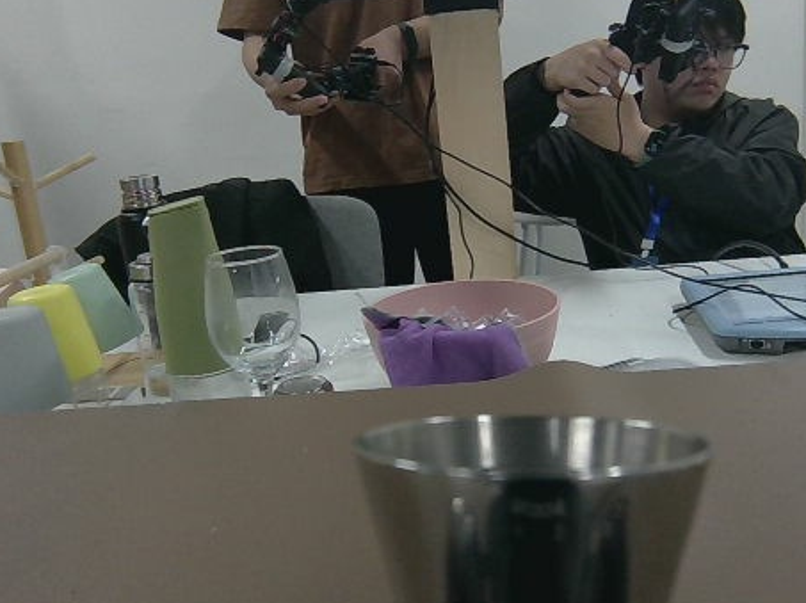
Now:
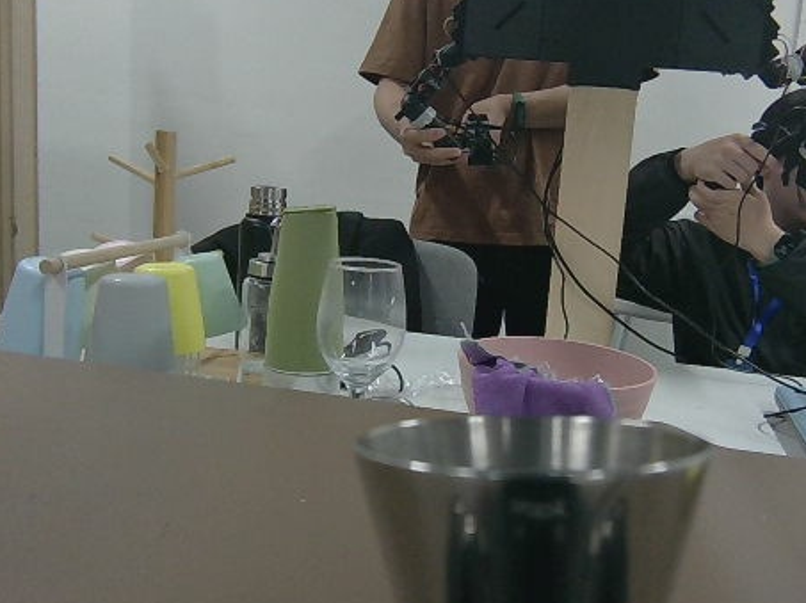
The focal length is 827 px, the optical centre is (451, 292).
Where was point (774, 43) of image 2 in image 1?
out of view
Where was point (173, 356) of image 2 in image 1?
[69, 382]
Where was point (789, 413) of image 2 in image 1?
[695, 305]
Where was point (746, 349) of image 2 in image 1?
[649, 242]
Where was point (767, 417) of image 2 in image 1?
[676, 311]
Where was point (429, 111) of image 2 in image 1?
[287, 61]
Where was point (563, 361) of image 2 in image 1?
[470, 303]
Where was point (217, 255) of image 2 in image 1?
[96, 264]
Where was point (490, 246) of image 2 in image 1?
[390, 187]
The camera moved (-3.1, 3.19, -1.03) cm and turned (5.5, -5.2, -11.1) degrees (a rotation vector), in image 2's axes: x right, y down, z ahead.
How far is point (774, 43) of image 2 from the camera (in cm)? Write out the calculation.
In image 1: out of view, so can't triangulate
Depth ~ 112.3 cm
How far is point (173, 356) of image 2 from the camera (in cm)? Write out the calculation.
In image 1: (69, 382)
Lens distortion: small
Without the rotation = (69, 382) rotated by (-5.5, 5.2, 11.1) degrees = (135, 391)
Disparity in x = 135 - 173 = -38 px
Pixels from centre = 135 - 451 = -316 px
Depth = (focal length * move right - pixels from centre * move ahead) / disparity = (827 * (-3.1) - (-316) * (-1.03)) / (-38) = (-2563.7 - 325.48) / (-38) = -2889.18 / (-38) = 76.0 cm
